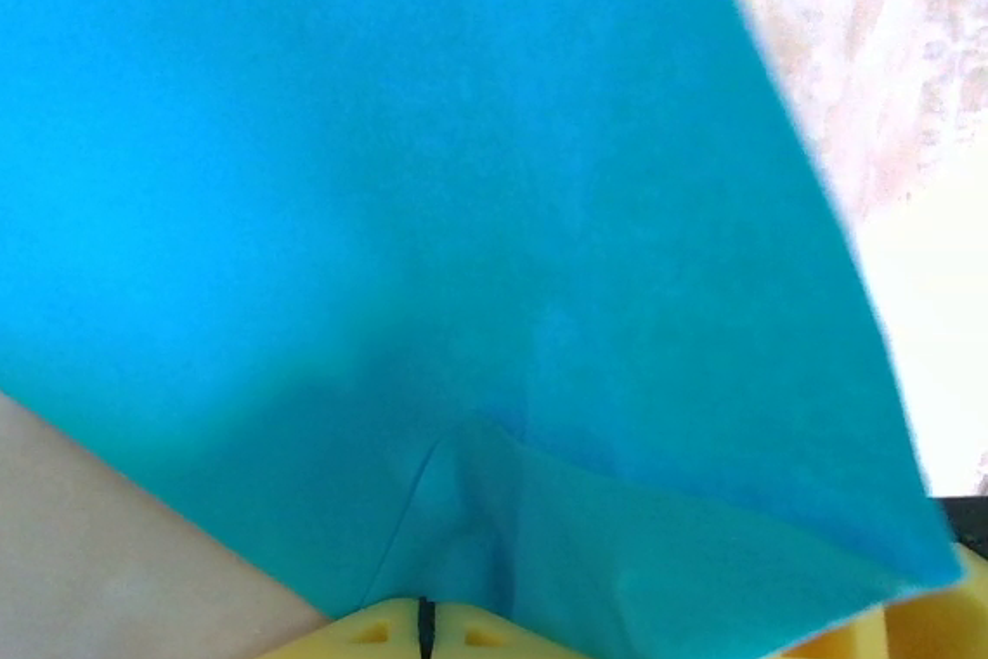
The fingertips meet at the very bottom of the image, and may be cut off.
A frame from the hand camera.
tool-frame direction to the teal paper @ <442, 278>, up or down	up
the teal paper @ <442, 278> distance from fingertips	49 mm
